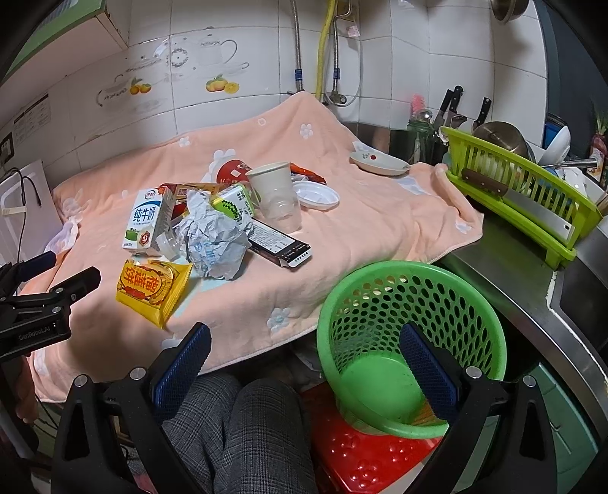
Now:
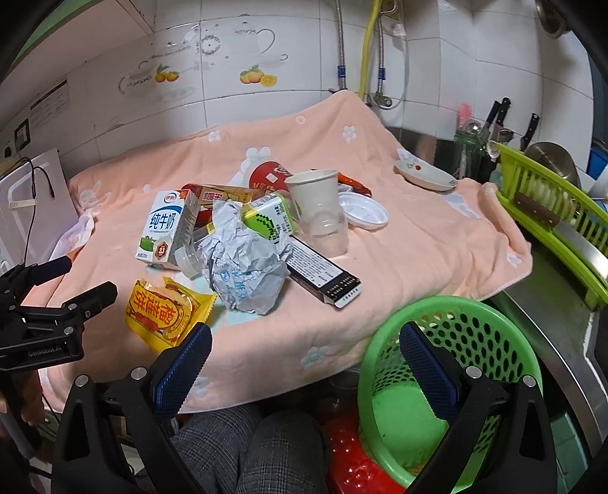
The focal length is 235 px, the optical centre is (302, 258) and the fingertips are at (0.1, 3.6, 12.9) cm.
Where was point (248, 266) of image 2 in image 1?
[216, 237]
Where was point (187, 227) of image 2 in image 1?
[165, 218]
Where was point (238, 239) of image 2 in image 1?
[207, 218]
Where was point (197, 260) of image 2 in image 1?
[175, 244]
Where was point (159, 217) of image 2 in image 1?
[141, 211]
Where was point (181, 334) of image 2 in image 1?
[164, 299]
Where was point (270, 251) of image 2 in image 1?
[233, 225]
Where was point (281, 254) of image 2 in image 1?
[244, 231]
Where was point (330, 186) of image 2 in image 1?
[283, 174]
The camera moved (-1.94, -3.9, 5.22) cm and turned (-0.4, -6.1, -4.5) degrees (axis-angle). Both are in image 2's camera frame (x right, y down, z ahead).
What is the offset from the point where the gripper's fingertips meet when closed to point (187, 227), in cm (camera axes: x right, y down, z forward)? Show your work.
Same point in image 1: (165, 218)
Lens distortion: too large to triangulate
Estimated depth ~ 29.1 cm
Right of the camera ~ -15.7 cm
Down from the camera ~ -4.3 cm
Offset = (right, down, depth) - fingertips = (-15.7, -4.3, 29.1) - (0.1, 3.6, 12.9) = (-15.8, -7.9, 16.2) cm
Between the fingers? no
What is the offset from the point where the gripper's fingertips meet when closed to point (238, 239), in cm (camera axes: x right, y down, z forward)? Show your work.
Same point in image 1: (207, 218)
Lens distortion: too large to triangulate
Estimated depth ~ 21.7 cm
Right of the camera ~ -6.2 cm
Down from the camera ~ -1.8 cm
Offset = (right, down, depth) - fingertips = (-6.2, -1.8, 21.7) - (0.1, 3.6, 12.9) = (-6.3, -5.4, 8.8) cm
Between the fingers? no
